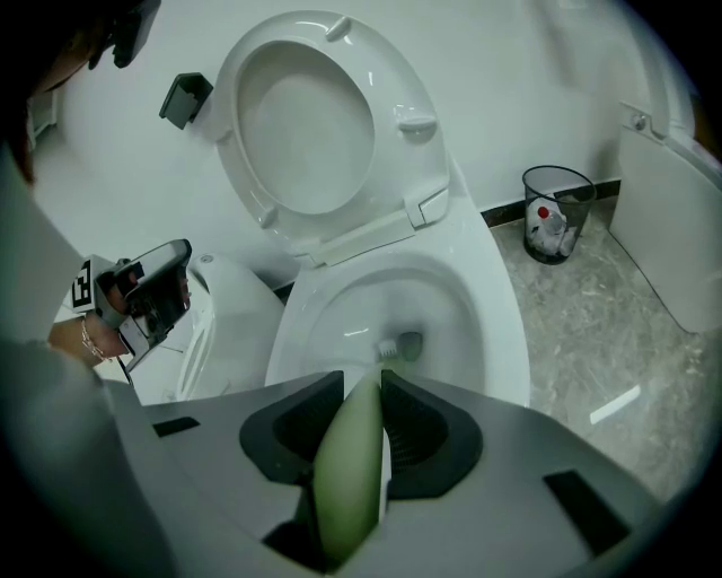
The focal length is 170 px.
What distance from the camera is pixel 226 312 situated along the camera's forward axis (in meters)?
0.516

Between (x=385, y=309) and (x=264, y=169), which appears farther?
(x=385, y=309)

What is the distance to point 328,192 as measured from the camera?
0.275 meters

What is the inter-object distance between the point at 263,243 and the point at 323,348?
2.386ft

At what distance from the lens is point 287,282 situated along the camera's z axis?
1029 millimetres

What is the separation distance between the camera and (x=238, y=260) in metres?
0.879

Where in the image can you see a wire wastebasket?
(555,216)

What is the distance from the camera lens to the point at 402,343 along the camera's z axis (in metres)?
0.422

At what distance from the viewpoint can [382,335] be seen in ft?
1.329

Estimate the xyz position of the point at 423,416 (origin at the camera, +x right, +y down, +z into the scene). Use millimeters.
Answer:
(27, 57, 63)

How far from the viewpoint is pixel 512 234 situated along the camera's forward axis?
1.814 feet

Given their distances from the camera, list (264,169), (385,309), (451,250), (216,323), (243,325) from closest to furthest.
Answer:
(451,250), (264,169), (385,309), (216,323), (243,325)

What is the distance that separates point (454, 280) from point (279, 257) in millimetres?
884

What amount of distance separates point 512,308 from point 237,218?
967mm

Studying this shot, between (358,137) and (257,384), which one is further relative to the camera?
(257,384)

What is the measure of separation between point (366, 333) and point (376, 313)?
0.174 feet

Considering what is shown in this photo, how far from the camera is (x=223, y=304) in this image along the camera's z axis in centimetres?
51.5

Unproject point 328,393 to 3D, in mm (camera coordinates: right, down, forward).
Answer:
(-20, 62, 89)
